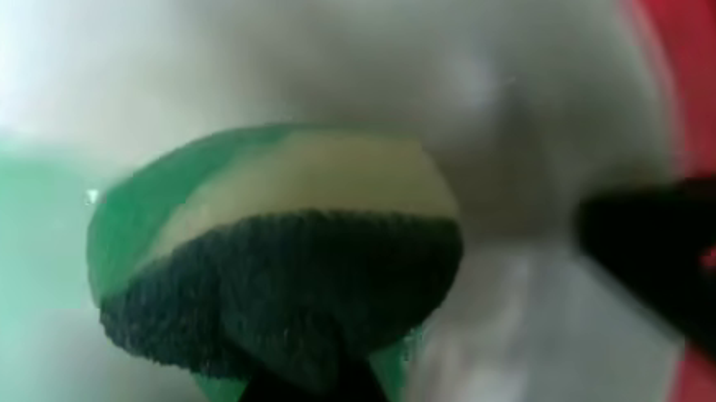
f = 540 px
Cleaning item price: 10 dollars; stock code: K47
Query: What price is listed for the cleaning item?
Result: The listed price is 10 dollars.
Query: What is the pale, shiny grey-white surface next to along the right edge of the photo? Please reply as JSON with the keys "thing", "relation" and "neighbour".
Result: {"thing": "pale grey-white surface", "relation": "next to", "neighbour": "red area"}
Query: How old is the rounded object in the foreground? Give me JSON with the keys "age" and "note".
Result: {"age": null, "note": "The photo can't show how old the object is."}
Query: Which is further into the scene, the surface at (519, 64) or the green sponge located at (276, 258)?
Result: surface at (519, 64)
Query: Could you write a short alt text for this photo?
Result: A close-up of a rounded object with green, cream and dark green bands in front of a blurry pale surface.
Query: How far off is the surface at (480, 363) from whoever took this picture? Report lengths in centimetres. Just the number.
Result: 12.4
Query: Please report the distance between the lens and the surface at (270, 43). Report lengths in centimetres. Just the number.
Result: 9.4
